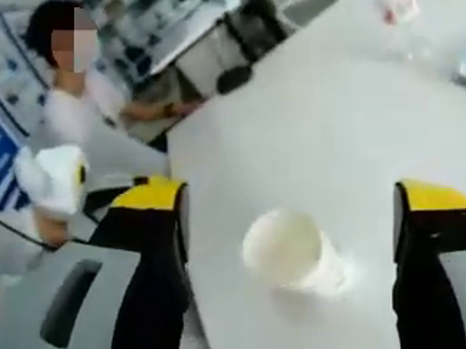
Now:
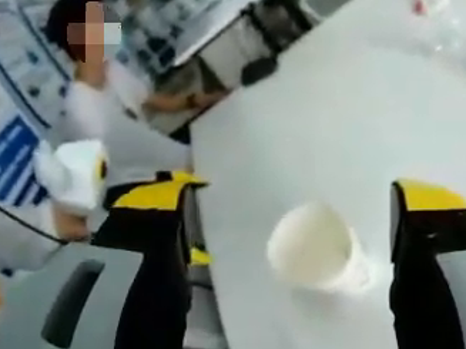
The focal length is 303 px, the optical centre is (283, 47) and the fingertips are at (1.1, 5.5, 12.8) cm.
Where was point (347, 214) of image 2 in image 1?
[319, 218]
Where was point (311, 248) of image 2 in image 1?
[285, 251]
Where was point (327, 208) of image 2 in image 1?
[299, 212]
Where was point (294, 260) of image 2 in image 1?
[270, 263]
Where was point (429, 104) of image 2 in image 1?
[400, 111]
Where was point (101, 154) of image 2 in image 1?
[81, 160]
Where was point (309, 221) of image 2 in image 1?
[282, 225]
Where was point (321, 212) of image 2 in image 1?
[293, 216]
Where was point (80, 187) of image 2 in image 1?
[60, 192]
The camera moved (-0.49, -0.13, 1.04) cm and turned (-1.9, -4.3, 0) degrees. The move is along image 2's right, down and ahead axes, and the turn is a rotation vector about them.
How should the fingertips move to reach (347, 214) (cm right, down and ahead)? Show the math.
In image 1: (319, 218)
Lens distortion: too large to triangulate
Depth ≈ 27.2 cm
Right of the camera ≈ 6.5 cm
Down from the camera ≈ 17.2 cm
Offset = (right, down, depth) - fingertips = (6.5, 17.2, 27.2) - (1.1, 5.5, 12.8) = (5.4, 11.7, 14.4) cm
Between the fingers? no
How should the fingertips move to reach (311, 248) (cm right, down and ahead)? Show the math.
In image 1: (285, 251)
Lens distortion: large, but it mostly cancels out here
Without the rotation = (285, 251) rotated by (1.9, 4.3, 0) degrees = (308, 237)
Shift in y = 237 - 248 = -11 px
Pixels from centre = 237 - 47 = 190 px
Depth = (focal length × move down - pixels from centre × move ahead) / shift = (303 × (-0.13) - 190 × 1.04) / (-11) = (-39.39 - 197.6) / (-11) = -236.99 / (-11) = 21.5 cm
Right of the camera ≈ 2.3 cm
Down from the camera ≈ 17.1 cm
Offset = (right, down, depth) - fingertips = (2.3, 17.1, 21.5) - (1.1, 5.5, 12.8) = (1.2, 11.6, 8.7) cm
Between the fingers? no
